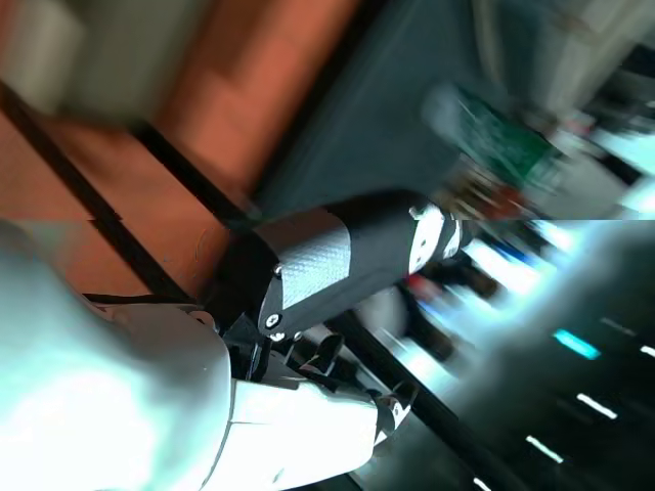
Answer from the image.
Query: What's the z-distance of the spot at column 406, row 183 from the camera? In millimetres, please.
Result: about 536mm
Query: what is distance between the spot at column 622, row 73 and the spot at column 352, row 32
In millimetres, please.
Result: about 2567mm
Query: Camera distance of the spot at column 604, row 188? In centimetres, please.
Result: about 202.1cm
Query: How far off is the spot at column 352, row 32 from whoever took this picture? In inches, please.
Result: about 10.6in
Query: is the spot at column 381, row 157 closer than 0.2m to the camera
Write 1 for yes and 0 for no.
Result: 0
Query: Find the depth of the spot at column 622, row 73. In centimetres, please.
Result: about 214.5cm
